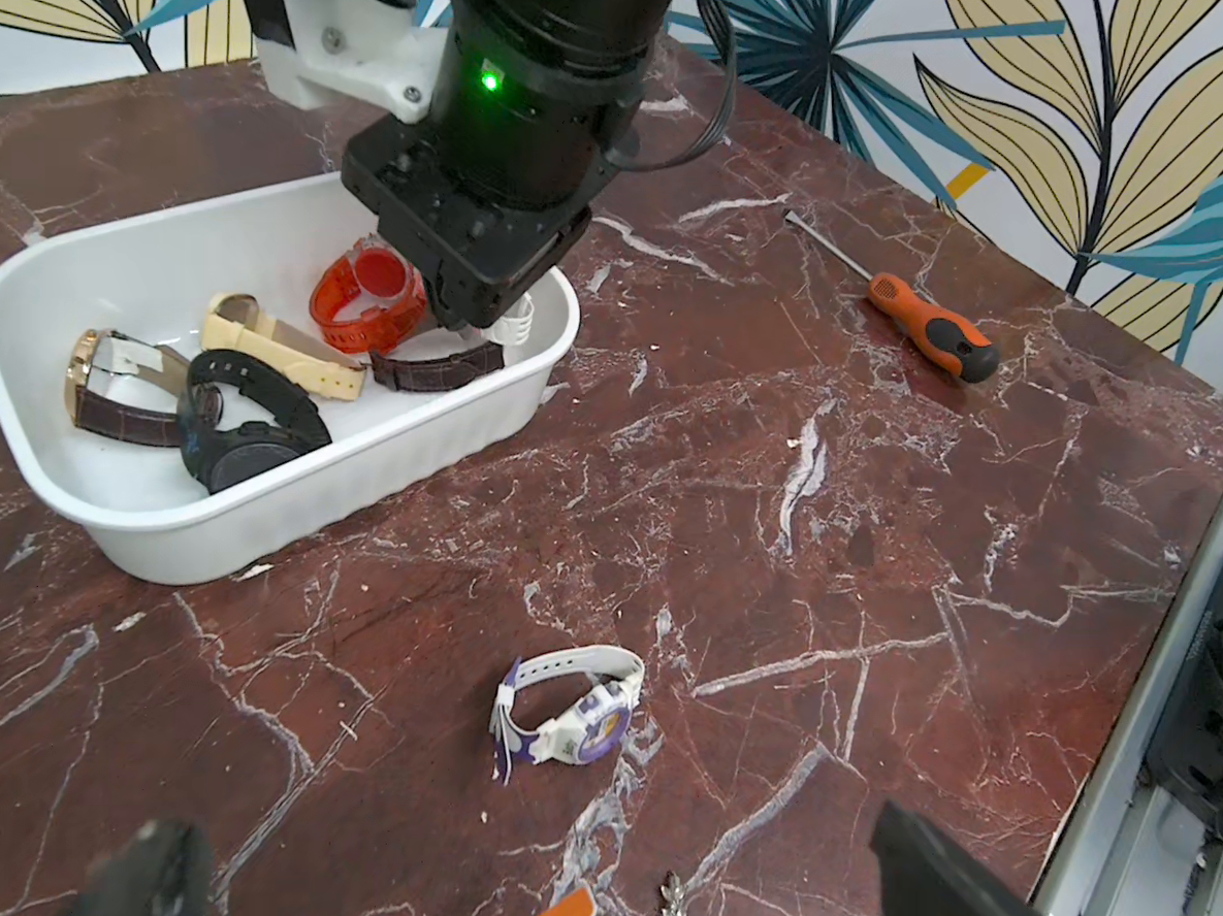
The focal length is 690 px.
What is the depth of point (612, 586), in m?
0.332
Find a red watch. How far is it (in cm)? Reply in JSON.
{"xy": [371, 271], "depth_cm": 39.3}
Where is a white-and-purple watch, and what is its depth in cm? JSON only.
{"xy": [577, 735], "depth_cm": 26.0}
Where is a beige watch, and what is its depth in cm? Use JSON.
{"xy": [240, 328], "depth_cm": 33.6}
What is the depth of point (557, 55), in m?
0.185
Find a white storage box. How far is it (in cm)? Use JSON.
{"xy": [130, 276], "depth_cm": 33.5}
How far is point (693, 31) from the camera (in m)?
0.791
